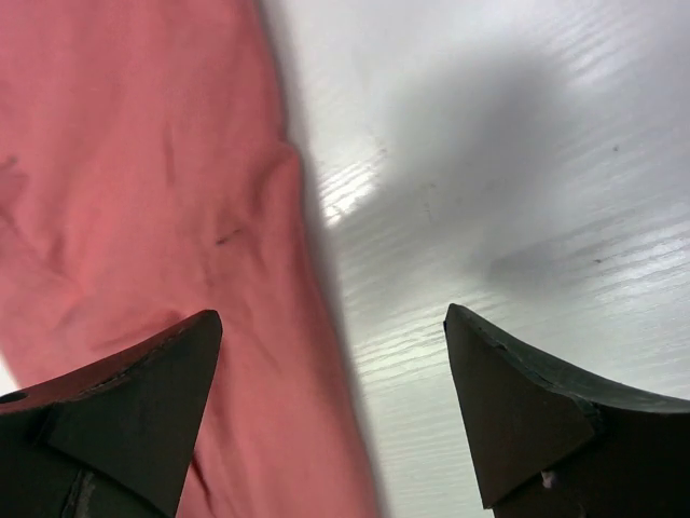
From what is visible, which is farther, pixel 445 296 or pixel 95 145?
pixel 95 145

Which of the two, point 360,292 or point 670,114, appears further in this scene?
point 360,292

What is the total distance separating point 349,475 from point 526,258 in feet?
0.47

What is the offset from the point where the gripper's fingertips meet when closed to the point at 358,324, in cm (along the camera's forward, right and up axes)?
(4.6, 1.0, -0.9)

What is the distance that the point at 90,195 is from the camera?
8.67 inches

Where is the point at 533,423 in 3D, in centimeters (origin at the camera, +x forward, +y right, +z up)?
(8.1, 3.6, -3.1)

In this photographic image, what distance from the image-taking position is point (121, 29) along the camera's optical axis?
177mm

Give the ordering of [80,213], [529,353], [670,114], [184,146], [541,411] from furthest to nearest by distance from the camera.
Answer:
[80,213], [184,146], [670,114], [529,353], [541,411]

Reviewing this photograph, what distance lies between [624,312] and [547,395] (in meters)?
0.10

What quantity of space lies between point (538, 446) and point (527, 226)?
97 mm

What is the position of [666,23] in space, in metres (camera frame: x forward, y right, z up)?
(0.125, 0.095, 0.071)

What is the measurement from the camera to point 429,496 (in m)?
0.21

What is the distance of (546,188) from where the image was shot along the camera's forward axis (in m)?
0.15

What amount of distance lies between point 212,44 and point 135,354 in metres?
0.13

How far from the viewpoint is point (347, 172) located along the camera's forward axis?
0.572 feet

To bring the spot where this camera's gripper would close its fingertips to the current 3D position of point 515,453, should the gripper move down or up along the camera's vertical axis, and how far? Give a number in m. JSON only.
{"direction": "down", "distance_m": 0.021}

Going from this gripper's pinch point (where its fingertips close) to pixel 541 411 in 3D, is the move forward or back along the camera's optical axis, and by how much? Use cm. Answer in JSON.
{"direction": "back", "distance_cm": 7.2}

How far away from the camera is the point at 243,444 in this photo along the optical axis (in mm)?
237

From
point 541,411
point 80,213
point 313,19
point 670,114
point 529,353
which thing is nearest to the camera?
point 541,411

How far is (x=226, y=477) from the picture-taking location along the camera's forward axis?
252mm

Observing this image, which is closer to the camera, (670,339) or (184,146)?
(670,339)

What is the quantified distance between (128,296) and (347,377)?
0.12 m

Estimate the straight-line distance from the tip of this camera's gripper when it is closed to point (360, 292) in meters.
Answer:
0.04

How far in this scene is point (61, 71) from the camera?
0.658ft

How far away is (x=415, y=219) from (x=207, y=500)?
0.729 ft

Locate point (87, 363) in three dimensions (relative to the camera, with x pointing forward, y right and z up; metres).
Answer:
(0.256, -0.157, -0.061)

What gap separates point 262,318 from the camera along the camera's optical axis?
0.20 m
